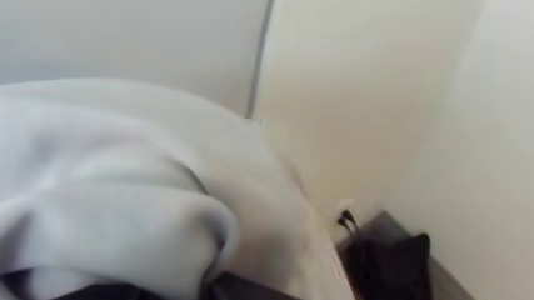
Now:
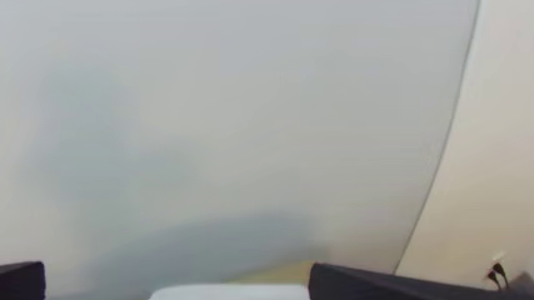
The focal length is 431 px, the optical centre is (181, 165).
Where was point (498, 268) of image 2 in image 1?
[347, 215]
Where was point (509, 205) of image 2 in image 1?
[346, 160]
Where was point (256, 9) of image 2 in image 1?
[8, 43]
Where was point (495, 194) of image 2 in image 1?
[325, 154]
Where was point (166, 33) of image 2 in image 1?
out of view
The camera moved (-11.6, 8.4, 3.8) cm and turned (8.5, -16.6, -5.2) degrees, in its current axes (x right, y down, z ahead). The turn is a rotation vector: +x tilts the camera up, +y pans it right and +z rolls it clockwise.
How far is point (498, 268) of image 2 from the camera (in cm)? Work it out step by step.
Same point in image 1: (347, 215)
Lens distortion: too large to triangulate
Estimated depth ≈ 104.6 cm
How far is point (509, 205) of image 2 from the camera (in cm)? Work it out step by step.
Same point in image 1: (346, 160)
Lens distortion: too large to triangulate
Estimated depth ≈ 83.9 cm
